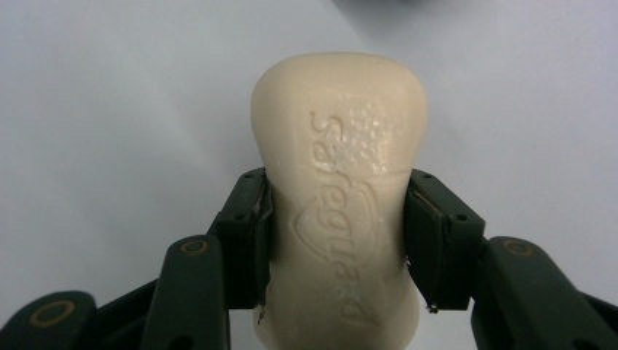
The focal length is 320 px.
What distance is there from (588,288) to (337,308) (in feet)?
0.664

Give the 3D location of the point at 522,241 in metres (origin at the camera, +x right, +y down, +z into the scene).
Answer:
(0.048, 0.015, 0.070)

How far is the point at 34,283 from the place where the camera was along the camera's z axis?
154 millimetres

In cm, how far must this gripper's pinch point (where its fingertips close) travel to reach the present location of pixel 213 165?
8.2

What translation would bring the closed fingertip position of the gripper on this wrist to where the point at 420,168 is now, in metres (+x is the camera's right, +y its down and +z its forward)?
(0.056, -0.010, 0.070)

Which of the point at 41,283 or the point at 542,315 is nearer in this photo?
the point at 542,315

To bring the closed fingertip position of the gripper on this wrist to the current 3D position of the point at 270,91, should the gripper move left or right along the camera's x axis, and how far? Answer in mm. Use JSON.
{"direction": "left", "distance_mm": 19}

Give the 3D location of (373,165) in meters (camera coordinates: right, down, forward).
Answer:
(0.016, -0.002, 0.080)

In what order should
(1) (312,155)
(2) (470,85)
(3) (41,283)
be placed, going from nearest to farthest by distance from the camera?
1. (1) (312,155)
2. (3) (41,283)
3. (2) (470,85)

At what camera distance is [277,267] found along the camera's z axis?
8.7 cm

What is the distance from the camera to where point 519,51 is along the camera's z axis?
0.636 ft

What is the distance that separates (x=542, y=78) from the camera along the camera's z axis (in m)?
0.195

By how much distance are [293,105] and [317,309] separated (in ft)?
0.174

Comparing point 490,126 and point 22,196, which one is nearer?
point 22,196

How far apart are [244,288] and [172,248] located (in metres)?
0.019

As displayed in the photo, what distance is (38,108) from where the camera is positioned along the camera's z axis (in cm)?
15.8

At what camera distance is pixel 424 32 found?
186 mm

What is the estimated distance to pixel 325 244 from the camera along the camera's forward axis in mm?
81

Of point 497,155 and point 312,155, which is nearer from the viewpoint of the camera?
point 312,155

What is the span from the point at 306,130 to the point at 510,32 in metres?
0.186

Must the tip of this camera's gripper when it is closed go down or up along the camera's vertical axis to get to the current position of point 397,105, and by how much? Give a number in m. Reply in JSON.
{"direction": "up", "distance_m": 0.024}

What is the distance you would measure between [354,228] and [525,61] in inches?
7.33

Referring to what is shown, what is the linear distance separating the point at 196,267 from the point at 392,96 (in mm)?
60

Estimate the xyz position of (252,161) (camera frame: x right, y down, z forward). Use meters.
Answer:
(-0.030, -0.007, 0.170)

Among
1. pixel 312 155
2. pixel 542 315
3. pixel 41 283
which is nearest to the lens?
pixel 542 315

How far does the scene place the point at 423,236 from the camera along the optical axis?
0.262 feet

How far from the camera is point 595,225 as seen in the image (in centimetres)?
19.6
